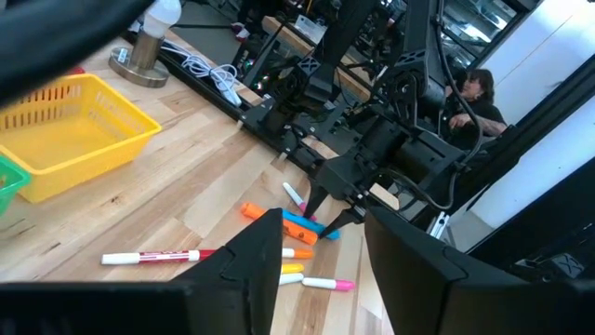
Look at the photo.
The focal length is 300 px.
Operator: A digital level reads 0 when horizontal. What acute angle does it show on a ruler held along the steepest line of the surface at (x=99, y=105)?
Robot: Approximately 83 degrees
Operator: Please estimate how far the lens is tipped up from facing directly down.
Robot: Approximately 63 degrees
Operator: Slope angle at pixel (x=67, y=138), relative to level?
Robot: Approximately 2 degrees
